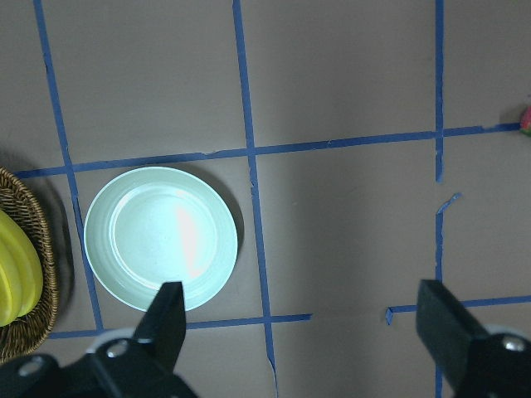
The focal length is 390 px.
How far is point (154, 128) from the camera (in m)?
0.493
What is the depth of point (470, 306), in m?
0.536
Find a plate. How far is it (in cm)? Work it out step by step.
Position in the image: (159, 227)
Endpoints: (84, 238), (236, 238)
Size in the image = 236 - 84 = 152 px
Real size ≈ 19.6 cm
Distance from the camera = focal length × real size / size in the image = 390 × 19.6 / 152 = 50.3 cm
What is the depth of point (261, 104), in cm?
48.5
